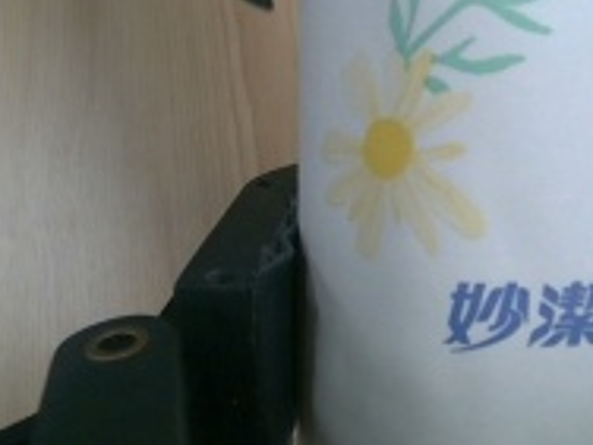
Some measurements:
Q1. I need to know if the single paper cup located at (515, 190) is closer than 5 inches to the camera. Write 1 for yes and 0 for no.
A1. 1

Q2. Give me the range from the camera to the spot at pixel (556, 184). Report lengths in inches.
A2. about 2.7 inches

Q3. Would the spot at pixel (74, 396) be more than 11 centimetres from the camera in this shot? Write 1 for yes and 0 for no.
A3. 0

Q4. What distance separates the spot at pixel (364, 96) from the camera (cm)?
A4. about 7.6 centimetres

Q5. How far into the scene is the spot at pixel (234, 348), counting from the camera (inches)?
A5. about 3.0 inches

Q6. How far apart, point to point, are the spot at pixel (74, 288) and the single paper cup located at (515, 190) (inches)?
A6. about 7.4 inches

